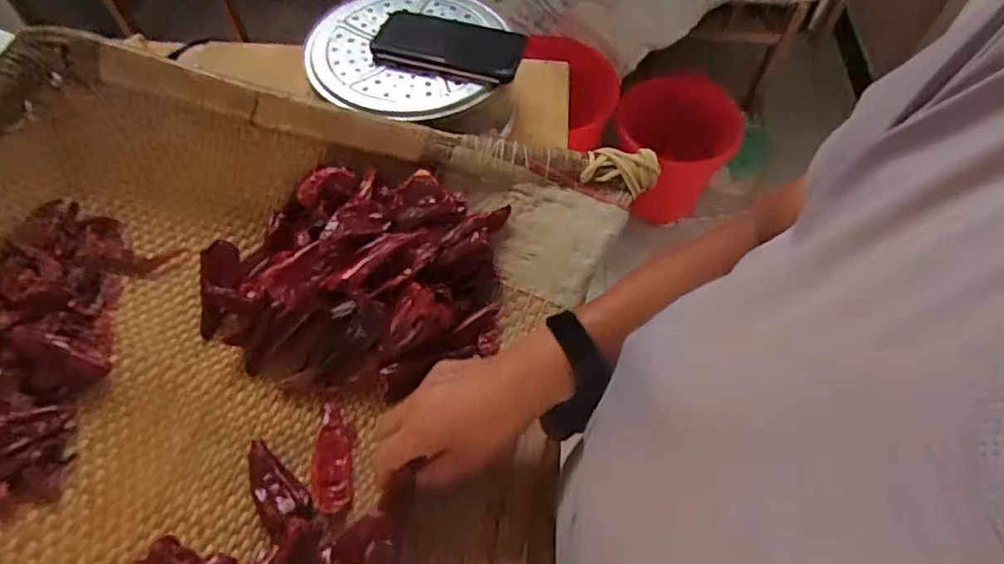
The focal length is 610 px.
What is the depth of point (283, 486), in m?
0.480
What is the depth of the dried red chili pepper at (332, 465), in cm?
50.4
